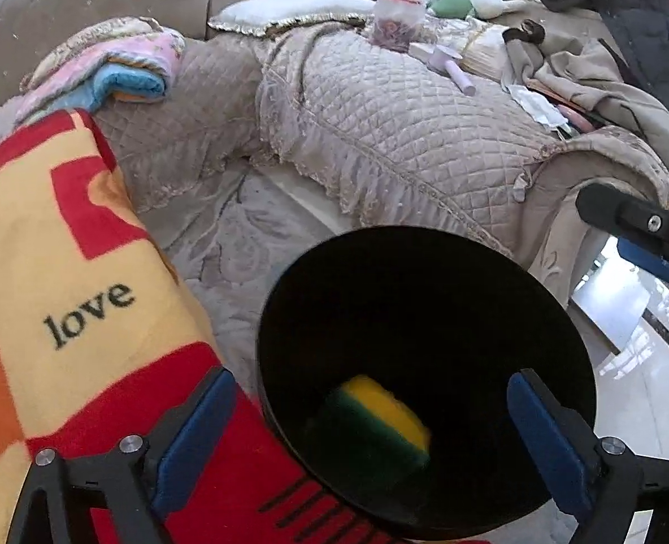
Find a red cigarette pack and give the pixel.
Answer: not in the image
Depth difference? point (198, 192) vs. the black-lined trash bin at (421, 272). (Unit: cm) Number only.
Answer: 76
